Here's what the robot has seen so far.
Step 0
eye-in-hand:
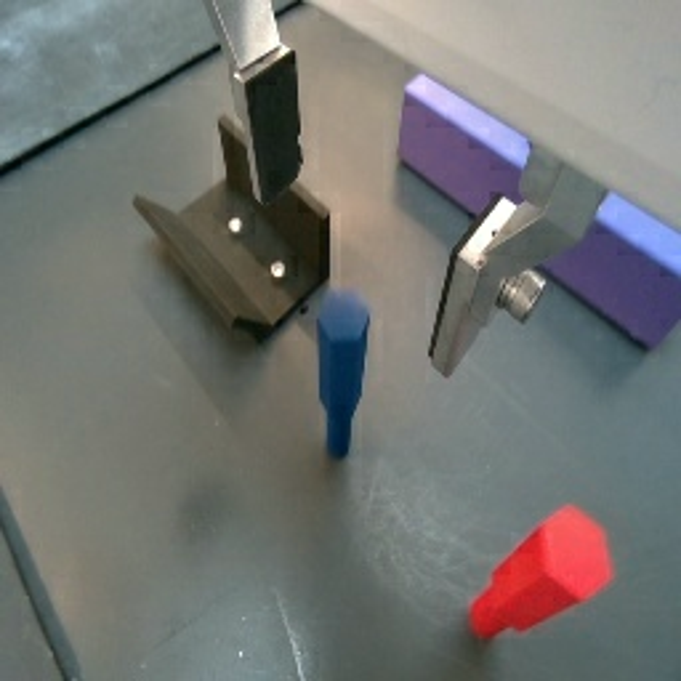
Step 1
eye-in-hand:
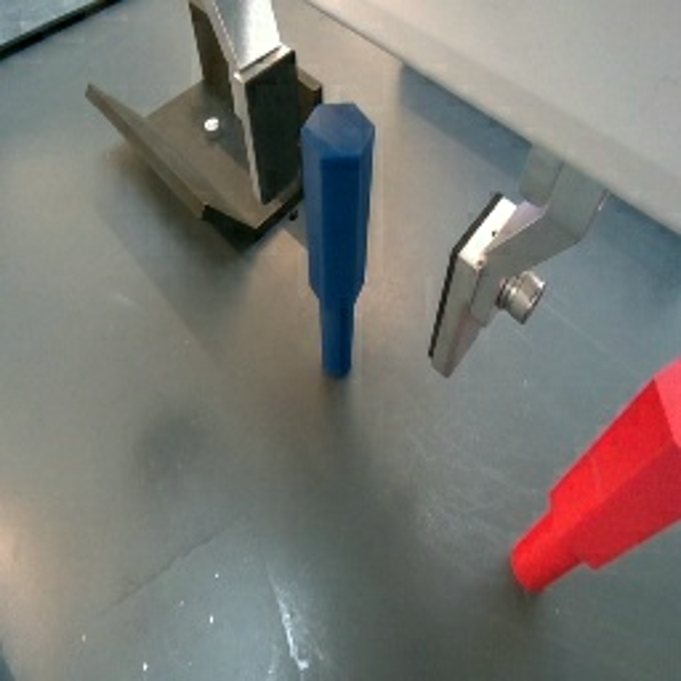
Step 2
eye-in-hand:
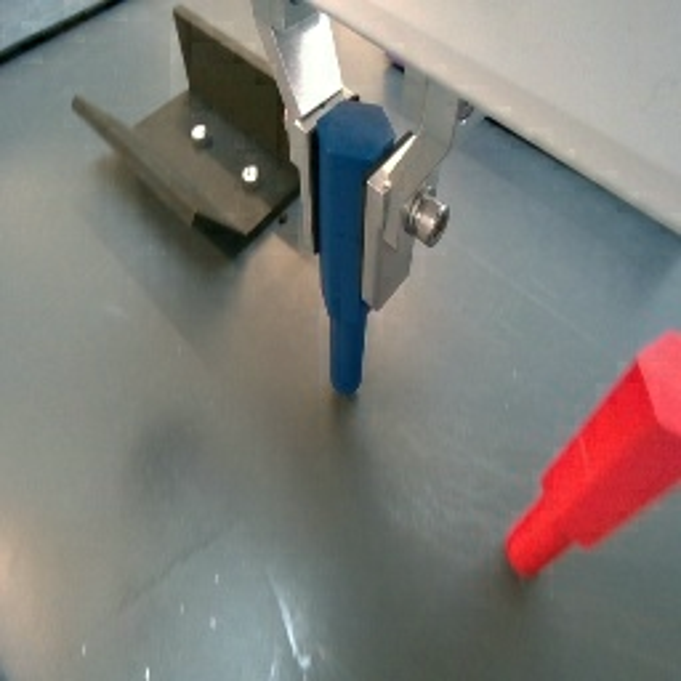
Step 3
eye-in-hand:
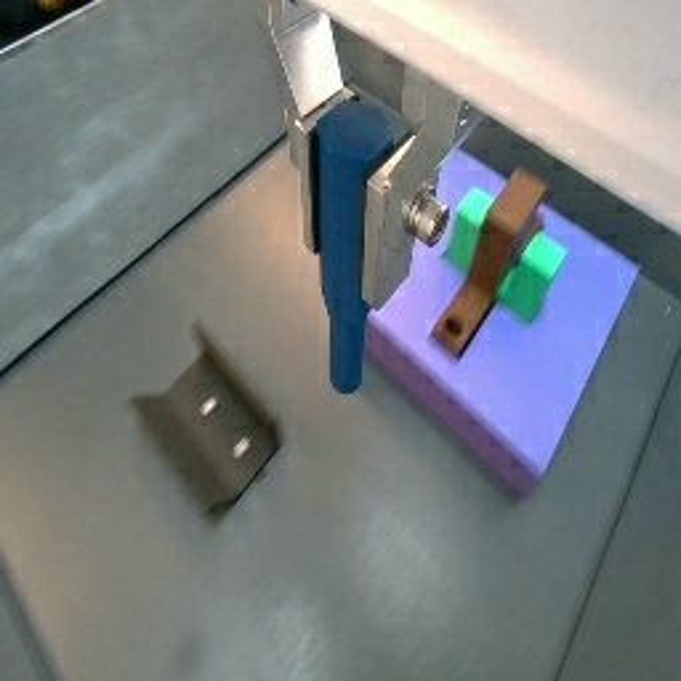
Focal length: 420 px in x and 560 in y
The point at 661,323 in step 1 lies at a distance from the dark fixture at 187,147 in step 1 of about 11.3 in.
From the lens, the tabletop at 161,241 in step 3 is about 21.0 in away.
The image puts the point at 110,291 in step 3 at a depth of 19.6 in.
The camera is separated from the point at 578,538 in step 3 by 14.7 in.
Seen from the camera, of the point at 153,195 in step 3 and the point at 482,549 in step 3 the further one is the point at 153,195 in step 3.
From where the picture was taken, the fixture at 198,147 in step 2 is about 10.9 in away.
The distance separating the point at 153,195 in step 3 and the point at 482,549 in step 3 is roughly 19.0 in.
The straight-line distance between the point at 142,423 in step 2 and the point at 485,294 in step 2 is 7.2 in.
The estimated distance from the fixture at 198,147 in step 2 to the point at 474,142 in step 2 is 7.4 in.
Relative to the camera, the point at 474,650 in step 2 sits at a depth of 6.1 in.
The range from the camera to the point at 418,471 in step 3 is 15.8 in.
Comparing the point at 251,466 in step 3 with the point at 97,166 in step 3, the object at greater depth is the point at 97,166 in step 3.
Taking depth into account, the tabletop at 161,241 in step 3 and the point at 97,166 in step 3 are 3.7 in apart.
